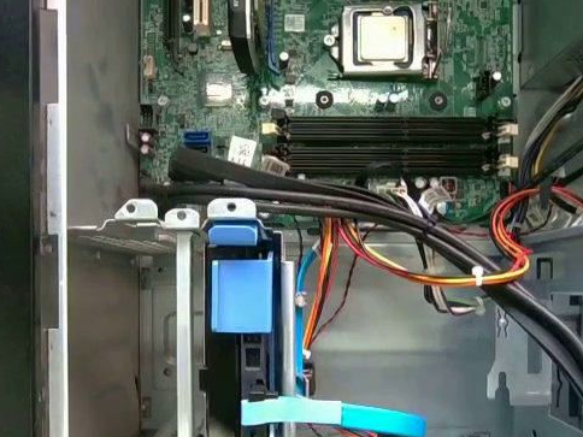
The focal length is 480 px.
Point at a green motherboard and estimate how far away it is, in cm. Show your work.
Position in the image: (194, 89)
Edge pixels: (140, 89), (512, 89)
Span in pixels = 512 − 140 = 372 px
Real span ≈ 24.4 cm
Depth = focal length × real span / span in pixels = 480 × 24.4 / 372 = 31.5 cm
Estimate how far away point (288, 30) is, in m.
0.31
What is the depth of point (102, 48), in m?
0.25
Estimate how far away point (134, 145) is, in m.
0.30
